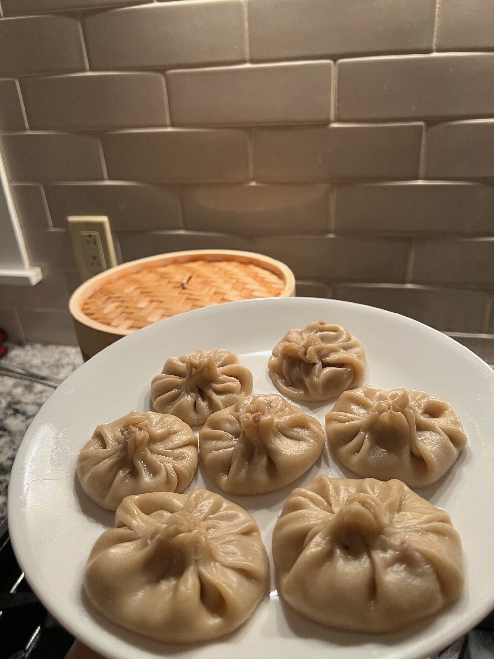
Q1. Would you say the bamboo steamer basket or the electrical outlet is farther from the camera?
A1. the electrical outlet

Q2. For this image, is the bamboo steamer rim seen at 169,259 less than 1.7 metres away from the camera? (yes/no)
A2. yes

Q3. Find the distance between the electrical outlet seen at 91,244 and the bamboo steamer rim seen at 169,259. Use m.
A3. 0.155 metres

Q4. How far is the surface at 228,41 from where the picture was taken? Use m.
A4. 0.757 metres

